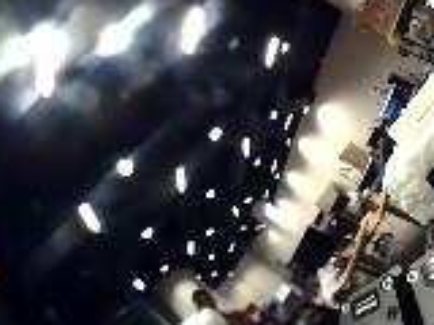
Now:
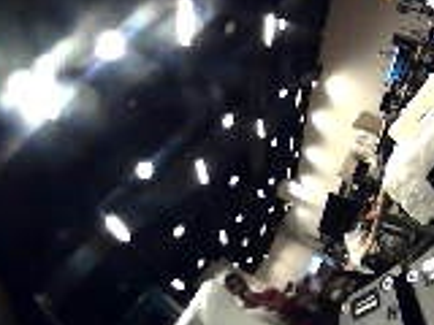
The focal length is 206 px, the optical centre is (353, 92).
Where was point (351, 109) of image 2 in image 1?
[339, 140]
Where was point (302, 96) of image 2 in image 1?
[292, 120]
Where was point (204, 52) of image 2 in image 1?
[204, 63]
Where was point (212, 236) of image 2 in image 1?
[181, 244]
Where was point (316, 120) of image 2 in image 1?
[302, 145]
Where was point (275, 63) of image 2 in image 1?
[271, 84]
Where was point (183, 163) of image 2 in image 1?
[163, 170]
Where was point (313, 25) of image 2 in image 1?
[313, 52]
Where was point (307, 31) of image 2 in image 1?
[307, 56]
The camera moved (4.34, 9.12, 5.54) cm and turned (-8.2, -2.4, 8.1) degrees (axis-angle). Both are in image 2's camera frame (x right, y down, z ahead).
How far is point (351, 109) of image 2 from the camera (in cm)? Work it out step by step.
In image 1: (339, 140)
Lens distortion: small
Without the rotation = (339, 140) rotated by (8.2, 2.4, -8.1) degrees = (353, 111)
Parallax in x = 353 - 351 = 2 px, too small to triangulate
Estimated depth ~ 621.1 cm
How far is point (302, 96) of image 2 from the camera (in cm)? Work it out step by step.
In image 1: (292, 120)
Lens distortion: small
Without the rotation = (292, 120) rotated by (8.2, 2.4, -8.1) degrees = (304, 98)
Parallax in x = 304 - 302 = 2 px, too small to triangulate
Estimated depth ~ 626.0 cm
